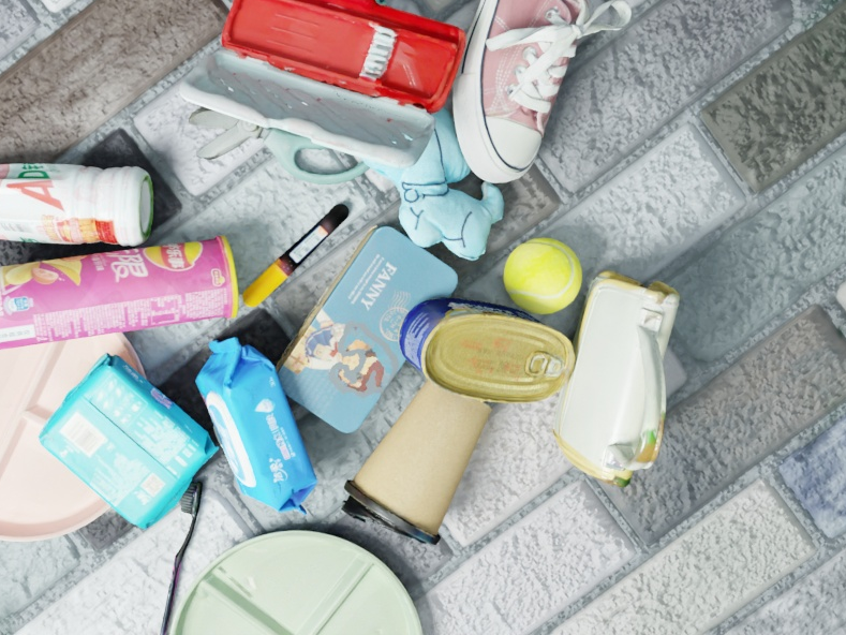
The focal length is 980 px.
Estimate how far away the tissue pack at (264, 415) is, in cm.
83.4
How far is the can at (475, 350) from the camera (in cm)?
81.6
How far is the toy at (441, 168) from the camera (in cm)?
83.3
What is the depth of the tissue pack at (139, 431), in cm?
82.9
